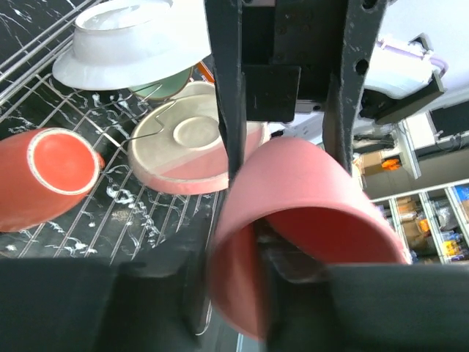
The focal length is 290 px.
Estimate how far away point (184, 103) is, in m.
0.461
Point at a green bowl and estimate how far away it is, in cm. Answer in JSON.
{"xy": [162, 89], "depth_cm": 45.4}
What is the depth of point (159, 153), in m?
0.388
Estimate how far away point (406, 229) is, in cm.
441.8
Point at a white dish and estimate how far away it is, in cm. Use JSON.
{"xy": [130, 43], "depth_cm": 29.4}
